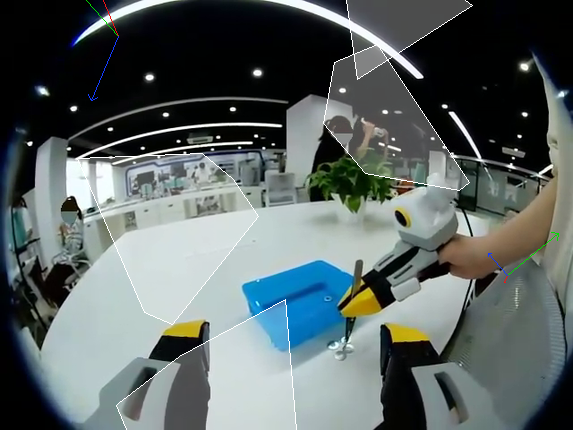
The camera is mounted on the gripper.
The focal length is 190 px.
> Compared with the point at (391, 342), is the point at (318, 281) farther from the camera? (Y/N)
Y
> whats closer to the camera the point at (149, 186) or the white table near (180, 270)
The white table near (180, 270)
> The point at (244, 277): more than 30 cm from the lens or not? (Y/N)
Y
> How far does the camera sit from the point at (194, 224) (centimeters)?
87.0 cm
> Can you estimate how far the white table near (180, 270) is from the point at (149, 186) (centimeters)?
528.7 cm
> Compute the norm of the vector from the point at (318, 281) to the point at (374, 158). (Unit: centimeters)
61.2 cm
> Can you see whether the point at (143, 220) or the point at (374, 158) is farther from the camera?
The point at (143, 220)
